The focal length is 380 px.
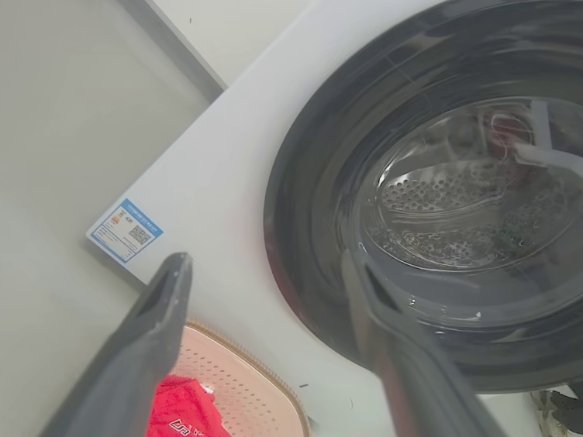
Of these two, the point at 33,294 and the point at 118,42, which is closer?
the point at 33,294

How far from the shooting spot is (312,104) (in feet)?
1.18

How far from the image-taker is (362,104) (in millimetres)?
352

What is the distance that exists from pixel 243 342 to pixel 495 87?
494 mm

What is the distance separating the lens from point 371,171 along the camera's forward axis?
16.20 inches

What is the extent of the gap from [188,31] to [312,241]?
81.8 centimetres

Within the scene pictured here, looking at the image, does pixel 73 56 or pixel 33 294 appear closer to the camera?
pixel 33 294

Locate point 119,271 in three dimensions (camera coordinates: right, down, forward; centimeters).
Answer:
(-27.5, 8.6, 59.4)

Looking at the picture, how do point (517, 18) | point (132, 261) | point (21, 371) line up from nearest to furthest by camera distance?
point (517, 18) → point (21, 371) → point (132, 261)

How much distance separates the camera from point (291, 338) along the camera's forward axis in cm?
58.9

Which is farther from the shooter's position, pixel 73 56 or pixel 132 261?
pixel 73 56

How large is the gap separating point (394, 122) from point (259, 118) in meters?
0.14

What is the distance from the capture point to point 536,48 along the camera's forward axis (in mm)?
308

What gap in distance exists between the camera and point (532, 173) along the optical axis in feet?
1.34

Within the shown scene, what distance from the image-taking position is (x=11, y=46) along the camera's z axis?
648 mm

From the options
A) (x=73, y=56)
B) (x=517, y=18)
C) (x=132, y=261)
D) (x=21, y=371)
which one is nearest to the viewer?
(x=517, y=18)

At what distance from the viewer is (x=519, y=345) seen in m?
0.44

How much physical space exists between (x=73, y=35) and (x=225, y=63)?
1.213 feet

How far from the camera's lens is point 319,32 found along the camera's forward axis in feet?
1.15

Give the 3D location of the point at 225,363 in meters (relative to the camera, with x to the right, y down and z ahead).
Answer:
(-0.092, 0.204, 0.518)

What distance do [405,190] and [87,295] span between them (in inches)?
18.02

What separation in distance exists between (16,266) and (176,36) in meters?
0.78

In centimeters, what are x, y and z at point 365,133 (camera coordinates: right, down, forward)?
(7.1, -8.1, 37.1)
